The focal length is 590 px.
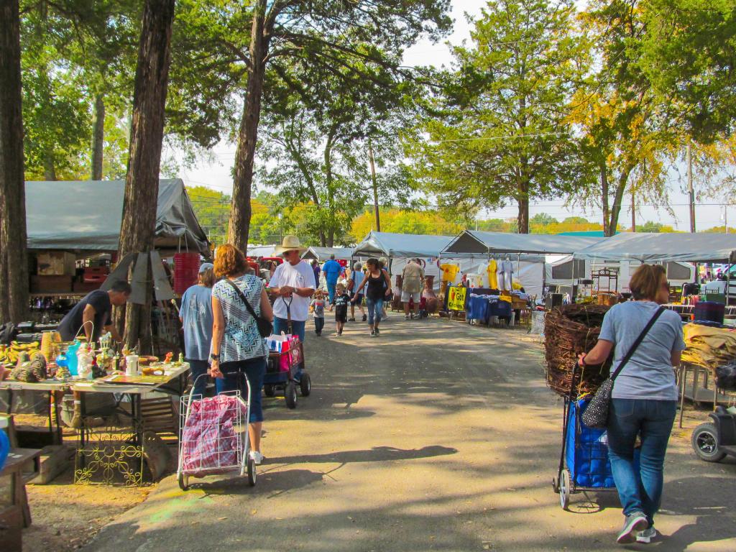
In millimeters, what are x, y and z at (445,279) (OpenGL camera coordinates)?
(2687, -112, -20641)

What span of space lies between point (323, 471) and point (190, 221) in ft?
27.8

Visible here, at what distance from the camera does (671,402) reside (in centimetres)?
357

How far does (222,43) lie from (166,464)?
36.8 feet

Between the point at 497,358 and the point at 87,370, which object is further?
the point at 497,358

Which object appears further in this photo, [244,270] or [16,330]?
[16,330]

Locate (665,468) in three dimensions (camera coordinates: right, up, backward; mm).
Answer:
(2514, -1632, -5020)

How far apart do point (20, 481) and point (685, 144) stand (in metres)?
21.5

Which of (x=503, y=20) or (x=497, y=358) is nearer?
(x=497, y=358)

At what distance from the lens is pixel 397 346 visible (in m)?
12.0

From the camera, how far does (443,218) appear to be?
36.8 meters

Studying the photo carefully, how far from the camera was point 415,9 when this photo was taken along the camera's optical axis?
1338 cm

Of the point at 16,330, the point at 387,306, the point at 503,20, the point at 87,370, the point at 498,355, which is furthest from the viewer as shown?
the point at 503,20

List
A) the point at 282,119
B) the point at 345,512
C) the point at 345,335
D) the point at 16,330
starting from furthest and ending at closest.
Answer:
the point at 282,119 → the point at 345,335 → the point at 16,330 → the point at 345,512

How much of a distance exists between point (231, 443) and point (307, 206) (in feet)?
122

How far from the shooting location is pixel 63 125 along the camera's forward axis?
2150cm

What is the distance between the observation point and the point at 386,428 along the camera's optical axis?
242 inches

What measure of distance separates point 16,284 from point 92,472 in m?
3.99

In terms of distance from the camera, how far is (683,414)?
7.07m

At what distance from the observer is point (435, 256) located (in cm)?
2200

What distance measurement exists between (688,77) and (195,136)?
1259 cm

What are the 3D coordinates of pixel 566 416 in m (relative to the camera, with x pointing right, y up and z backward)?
(1.41, -1.00, -4.21)

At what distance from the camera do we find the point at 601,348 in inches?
148
